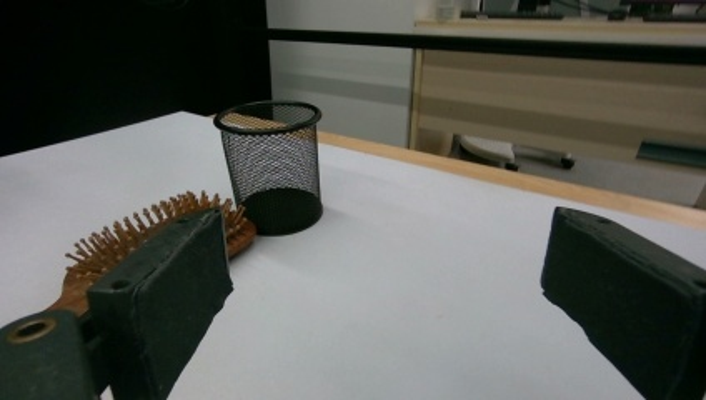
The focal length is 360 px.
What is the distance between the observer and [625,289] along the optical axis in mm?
72

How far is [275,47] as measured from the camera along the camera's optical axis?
1745mm

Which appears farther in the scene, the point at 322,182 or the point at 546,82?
the point at 546,82

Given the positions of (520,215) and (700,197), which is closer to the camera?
(520,215)

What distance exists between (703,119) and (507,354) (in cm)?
130.3

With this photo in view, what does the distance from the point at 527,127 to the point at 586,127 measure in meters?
0.190

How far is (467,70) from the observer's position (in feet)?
4.477

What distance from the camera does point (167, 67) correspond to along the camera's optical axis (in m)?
1.071

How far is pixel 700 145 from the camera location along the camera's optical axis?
108.9 cm

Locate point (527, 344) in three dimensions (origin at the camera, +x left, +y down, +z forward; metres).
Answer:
(-0.106, 0.088, 0.218)

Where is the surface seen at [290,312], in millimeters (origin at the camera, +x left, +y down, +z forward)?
(41, 76, 242)

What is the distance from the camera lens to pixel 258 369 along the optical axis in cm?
20.4

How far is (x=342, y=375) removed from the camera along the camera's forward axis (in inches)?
7.89

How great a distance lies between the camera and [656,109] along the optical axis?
110.4 cm

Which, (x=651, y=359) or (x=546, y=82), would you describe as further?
(x=546, y=82)

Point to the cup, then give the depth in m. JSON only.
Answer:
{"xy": [272, 165], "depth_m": 0.291}

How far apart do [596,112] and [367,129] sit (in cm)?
88.7

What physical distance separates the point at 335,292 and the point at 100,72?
978 mm
